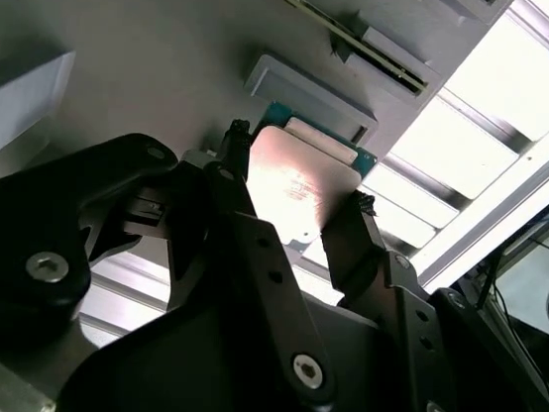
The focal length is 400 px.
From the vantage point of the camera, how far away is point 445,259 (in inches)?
9.23

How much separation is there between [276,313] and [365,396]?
0.022m

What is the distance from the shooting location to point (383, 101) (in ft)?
0.561

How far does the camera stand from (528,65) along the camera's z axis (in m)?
0.172

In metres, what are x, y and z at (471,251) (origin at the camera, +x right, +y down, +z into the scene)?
(0.114, 0.026, 0.230)

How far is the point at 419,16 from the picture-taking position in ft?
0.502

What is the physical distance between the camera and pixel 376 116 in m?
0.175

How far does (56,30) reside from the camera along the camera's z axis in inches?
6.13

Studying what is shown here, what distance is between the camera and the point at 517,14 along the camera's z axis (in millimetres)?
161

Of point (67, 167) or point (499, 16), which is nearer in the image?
point (67, 167)

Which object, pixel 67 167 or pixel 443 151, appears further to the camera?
pixel 443 151

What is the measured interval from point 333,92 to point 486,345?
10.8 centimetres

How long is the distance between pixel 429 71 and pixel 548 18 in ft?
0.210

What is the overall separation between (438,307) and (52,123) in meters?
0.176

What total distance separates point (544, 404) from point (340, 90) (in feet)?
0.421

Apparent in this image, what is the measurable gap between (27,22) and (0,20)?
0.011m

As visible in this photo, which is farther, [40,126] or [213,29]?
[40,126]

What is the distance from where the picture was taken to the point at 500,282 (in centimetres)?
122.7

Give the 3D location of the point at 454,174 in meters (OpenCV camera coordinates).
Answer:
(0.092, -0.016, 0.203)

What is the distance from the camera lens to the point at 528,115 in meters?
0.185

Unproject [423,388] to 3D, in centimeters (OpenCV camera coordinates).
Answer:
(2.7, 3.3, 7.1)

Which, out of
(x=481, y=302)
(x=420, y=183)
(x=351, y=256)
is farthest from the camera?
(x=481, y=302)

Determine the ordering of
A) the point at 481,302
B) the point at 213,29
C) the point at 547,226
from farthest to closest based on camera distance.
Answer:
the point at 547,226, the point at 481,302, the point at 213,29
